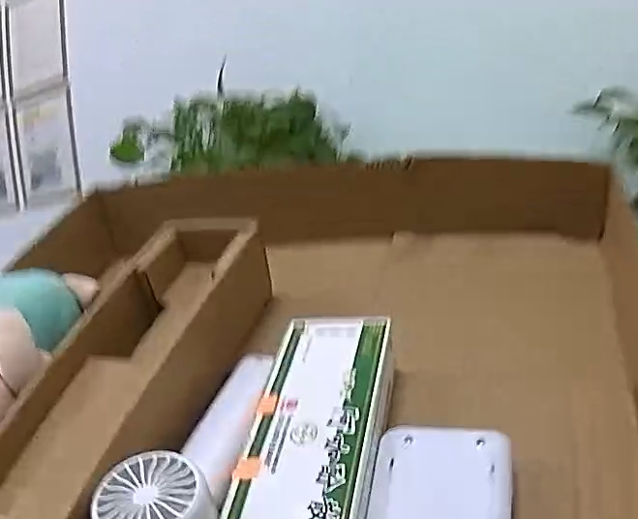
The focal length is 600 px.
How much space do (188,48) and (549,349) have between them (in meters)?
1.465

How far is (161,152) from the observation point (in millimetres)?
1403

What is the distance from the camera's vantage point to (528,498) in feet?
0.911

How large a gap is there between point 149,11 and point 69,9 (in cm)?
31.5

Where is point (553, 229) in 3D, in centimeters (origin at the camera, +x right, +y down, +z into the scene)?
(20.8, -3.4, 51.5)

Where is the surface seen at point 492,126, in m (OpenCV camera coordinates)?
(0.409, -0.343, 1.413)

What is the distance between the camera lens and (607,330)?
0.391 m

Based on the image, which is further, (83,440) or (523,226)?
(523,226)

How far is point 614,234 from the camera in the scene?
0.445 m

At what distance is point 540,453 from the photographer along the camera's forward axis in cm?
30.3

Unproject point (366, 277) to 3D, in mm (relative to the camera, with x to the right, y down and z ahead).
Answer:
(39, 15, 499)

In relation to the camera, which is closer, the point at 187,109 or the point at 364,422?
the point at 364,422

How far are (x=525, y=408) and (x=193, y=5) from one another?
5.058 feet

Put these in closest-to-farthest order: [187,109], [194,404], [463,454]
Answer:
[463,454] → [194,404] → [187,109]

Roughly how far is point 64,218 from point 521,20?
1.191 meters

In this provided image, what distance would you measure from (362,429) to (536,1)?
1.335 meters

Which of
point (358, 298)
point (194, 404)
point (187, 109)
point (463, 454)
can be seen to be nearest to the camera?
point (463, 454)

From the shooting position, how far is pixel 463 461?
29.5cm

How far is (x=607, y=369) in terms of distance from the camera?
1.166ft

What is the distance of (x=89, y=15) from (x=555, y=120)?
1349 millimetres

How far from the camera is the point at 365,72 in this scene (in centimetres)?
146.9

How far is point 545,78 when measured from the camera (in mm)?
1347

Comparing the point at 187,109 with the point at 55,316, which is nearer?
the point at 55,316
